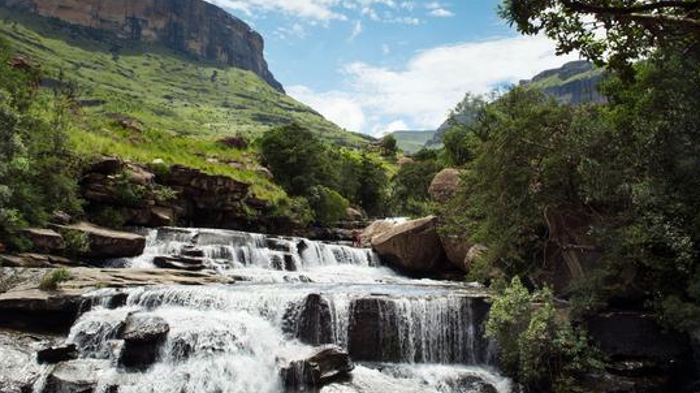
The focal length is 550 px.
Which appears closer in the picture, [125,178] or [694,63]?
[694,63]

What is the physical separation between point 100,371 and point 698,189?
1761 cm

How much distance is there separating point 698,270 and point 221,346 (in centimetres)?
1387

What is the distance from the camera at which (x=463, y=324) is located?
755 inches

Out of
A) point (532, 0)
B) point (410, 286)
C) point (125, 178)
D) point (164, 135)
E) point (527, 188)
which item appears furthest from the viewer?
point (164, 135)

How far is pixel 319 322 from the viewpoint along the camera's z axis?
18.2 metres

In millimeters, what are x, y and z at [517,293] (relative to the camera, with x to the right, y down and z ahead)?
(5031, 2919, 16473)

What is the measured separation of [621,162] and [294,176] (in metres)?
35.5

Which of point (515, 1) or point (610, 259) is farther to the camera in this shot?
point (610, 259)

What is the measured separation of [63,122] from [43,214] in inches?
269

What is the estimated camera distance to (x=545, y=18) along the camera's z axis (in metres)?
8.67

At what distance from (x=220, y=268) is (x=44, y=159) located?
10.1m

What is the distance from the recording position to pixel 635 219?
1754cm

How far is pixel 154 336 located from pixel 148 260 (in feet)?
40.4

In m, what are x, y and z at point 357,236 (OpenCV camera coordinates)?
(0.58, 3.28, 45.05)

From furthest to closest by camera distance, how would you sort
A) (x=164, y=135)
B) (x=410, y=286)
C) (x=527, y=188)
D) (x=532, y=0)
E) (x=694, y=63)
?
(x=164, y=135) → (x=410, y=286) → (x=527, y=188) → (x=694, y=63) → (x=532, y=0)

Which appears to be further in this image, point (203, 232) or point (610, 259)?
point (203, 232)

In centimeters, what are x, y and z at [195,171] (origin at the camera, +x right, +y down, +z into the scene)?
(-1043, -172, 3679)

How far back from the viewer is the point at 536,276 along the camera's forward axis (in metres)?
22.3

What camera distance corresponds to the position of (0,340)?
50.6ft

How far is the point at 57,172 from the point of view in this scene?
27294 mm

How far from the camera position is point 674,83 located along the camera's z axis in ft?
54.5

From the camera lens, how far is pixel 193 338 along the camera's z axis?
621 inches
